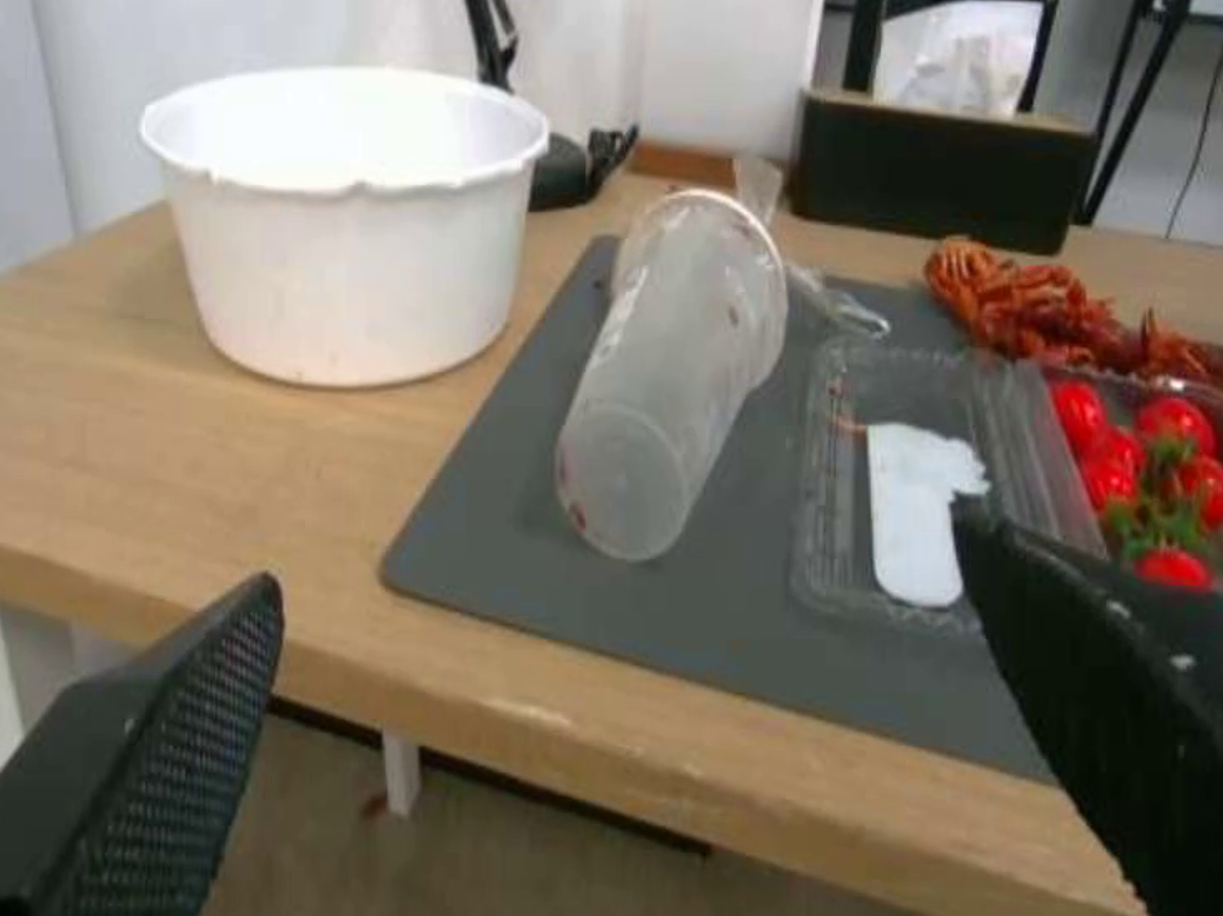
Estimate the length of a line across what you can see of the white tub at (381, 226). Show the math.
True size ≈ 17.9 cm
Opposite edges: (177, 226), (523, 226)
Size in pixels = 523 − 177 = 346 px
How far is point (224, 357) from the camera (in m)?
0.459
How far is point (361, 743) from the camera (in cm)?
131.2
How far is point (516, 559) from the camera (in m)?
0.336
